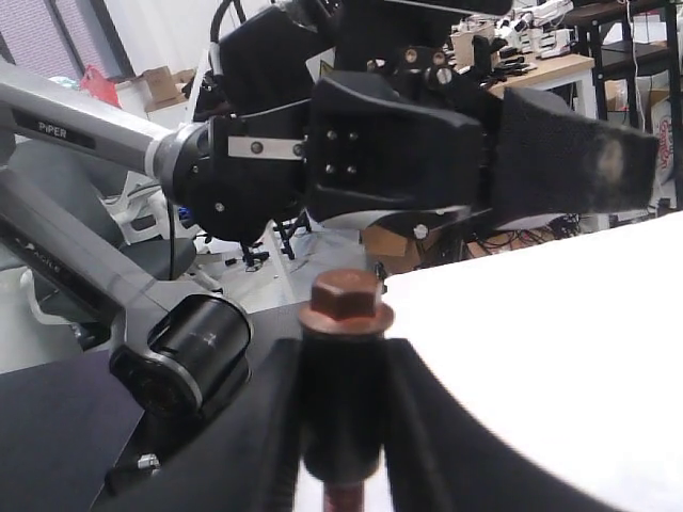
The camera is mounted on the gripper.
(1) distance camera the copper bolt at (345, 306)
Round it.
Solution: 10 centimeters
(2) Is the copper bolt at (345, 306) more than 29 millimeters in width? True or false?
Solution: false
